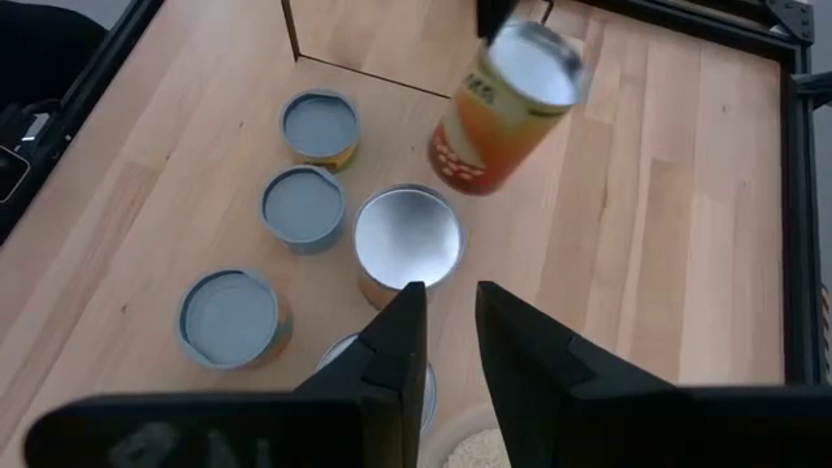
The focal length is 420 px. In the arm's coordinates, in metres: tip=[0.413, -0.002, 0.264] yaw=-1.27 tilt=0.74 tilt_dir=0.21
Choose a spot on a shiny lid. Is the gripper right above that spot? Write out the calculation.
Shiny lid: at (408, 229)
Spot straight below the gripper: (406, 370)
Error right in the picture ≈ -0.007 m
Error up in the picture ≈ 0.072 m
Picture right, in the arm's axes = (cos(yaw), sin(yaw)) = (cos(-1.27), sin(-1.27)) = (0.296, -0.955)
Picture up, in the arm's axes = (-sin(yaw), cos(yaw)) = (0.955, 0.296)
Move = error right × picture right + error up × picture up = -0.007 × (0.296, -0.955) + 0.072 × (0.955, 0.296) = (0.067, 0.028) m
Goal = tip + move = (0.413, -0.002) + (0.067, 0.028) = (0.480, 0.026) m
Length of the move = √(0.067² + 0.028²) = 0.073 m
Lined up (within 0.02 m)? 0.073 ≥ 0.02, so no
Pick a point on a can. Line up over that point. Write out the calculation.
Can: at (515, 96)
Spot straight below the gripper: (406, 370)
Error right in the picture ≈ 0.046 m
Error up in the picture ≈ 0.129 m
Picture right, in the arm's axes = (cos(yaw), sin(yaw)) = (cos(-1.27), sin(-1.27)) = (0.296, -0.955)
Picture up, in the arm's axes = (-sin(yaw), cos(yaw)) = (0.955, 0.296)
Move = error right × picture right + error up × picture up = 0.046 × (0.296, -0.955) + 0.129 × (0.955, 0.296) = (0.137, -0.006) m
Goal = tip + move = (0.413, -0.002) + (0.137, -0.006) = (0.550, -0.008) m
Length of the move = √(0.137² + (-0.006)²) = 0.137 m
Lined up to begin with (within 0.02 m)? 0.137 ≥ 0.02, so no
